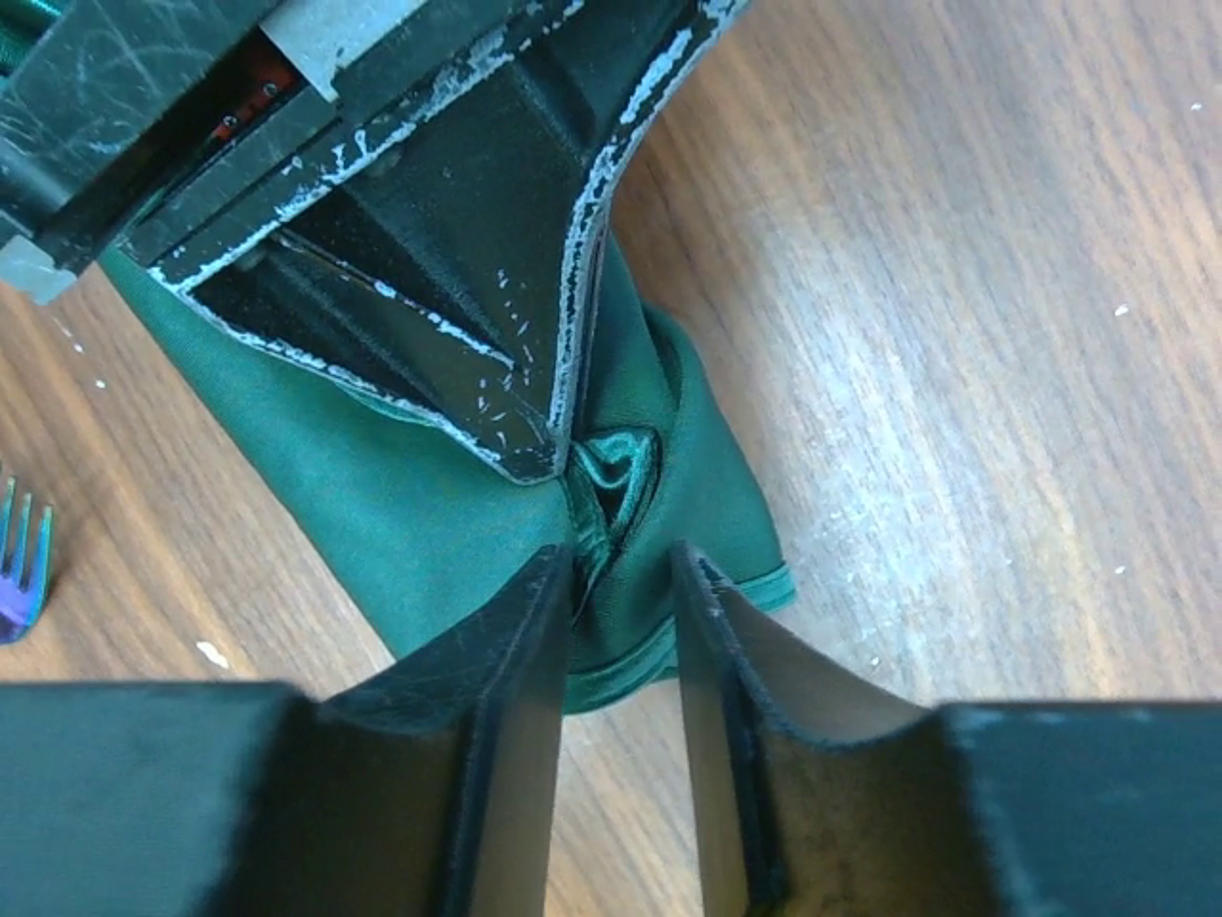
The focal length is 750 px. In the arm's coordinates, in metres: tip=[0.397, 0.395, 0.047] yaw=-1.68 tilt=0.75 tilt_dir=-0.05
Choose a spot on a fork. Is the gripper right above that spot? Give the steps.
Fork: pixel (23, 587)
Spot straight below the gripper: (619, 559)
Gap right in the image ≈ -0.157 m
Gap up in the image ≈ -0.017 m
Image right, in the arm's axes = (cos(yaw), sin(yaw)) = (cos(-1.68), sin(-1.68)) = (-0.109, -0.994)
Image up, in the arm's axes = (-sin(yaw), cos(yaw)) = (0.994, -0.109)
Move = gap right × image right + gap up × image up = -0.157 × (-0.109, -0.994) + (-0.017) × (0.994, -0.109) = (0.000, 0.158) m
Target = tip + move = (0.397, 0.395) + (0.000, 0.158) = (0.397, 0.553) m
Length of the move = √(0.000² + 0.158²) = 0.158 m
Lined up (within 0.02 m)? 0.158 ≥ 0.02, so no
